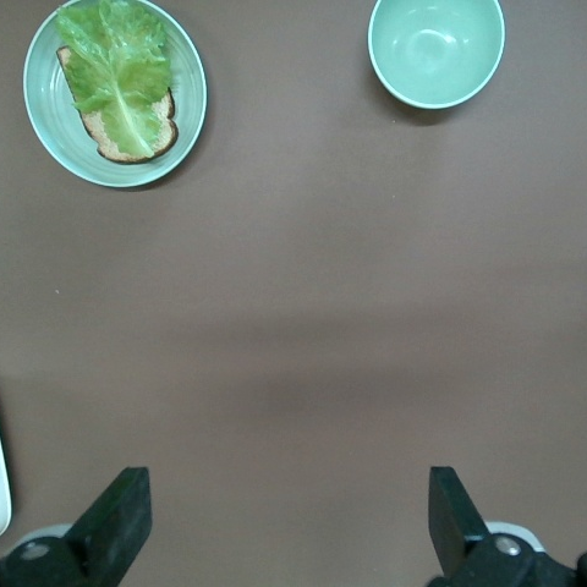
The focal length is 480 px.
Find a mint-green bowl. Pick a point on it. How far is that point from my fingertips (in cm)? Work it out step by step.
Where the fingertips would meet: pixel (290, 477), depth ~ 16.4 cm
Mint-green bowl: pixel (434, 49), depth ~ 50.4 cm
Ahead = object depth - fingertip depth = 50.4 - 16.4 = 34.0 cm
Right of the fingertips ~ 13.2 cm
Down from the fingertips ~ -32.9 cm
Distance = sqrt(ahead**2 + right**2 + down**2) = sqrt(34.0**2 + 13.2**2 + (-32.9)**2) = 49.1 cm
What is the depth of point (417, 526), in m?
0.611
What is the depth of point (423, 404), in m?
0.582
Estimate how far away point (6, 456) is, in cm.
60.9
